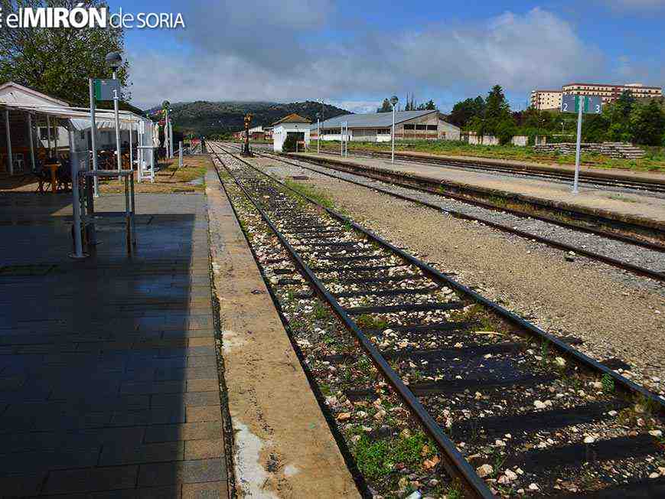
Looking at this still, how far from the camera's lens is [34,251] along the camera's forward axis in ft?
29.3

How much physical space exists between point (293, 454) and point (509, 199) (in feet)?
45.7

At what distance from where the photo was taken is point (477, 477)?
3.23 m

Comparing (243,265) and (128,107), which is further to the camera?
(128,107)

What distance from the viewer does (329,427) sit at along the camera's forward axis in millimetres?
3854

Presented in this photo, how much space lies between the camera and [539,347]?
17.8 ft

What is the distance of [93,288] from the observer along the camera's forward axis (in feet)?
22.4

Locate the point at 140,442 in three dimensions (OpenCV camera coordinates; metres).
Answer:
(-1.03, 1.03, 3.44)

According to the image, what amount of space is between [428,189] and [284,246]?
453 inches

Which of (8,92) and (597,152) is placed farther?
(597,152)

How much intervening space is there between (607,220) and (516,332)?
8.20m

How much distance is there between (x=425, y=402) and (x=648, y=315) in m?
3.33

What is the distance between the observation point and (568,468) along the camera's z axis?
3543 millimetres

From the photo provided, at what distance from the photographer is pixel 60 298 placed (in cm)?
640

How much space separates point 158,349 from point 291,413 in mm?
1452

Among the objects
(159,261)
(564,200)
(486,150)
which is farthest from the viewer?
(486,150)

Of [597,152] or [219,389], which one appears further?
[597,152]

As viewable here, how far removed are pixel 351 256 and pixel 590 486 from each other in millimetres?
6270

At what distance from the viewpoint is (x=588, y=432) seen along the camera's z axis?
3935 mm

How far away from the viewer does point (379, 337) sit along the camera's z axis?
5739 millimetres

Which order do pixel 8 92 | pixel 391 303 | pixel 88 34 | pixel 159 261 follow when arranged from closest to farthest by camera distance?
pixel 391 303 → pixel 159 261 → pixel 8 92 → pixel 88 34

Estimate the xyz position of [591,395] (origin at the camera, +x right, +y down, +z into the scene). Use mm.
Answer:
(1808, 1019, 4467)

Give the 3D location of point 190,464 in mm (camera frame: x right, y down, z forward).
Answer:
(-714, 1082, 3236)
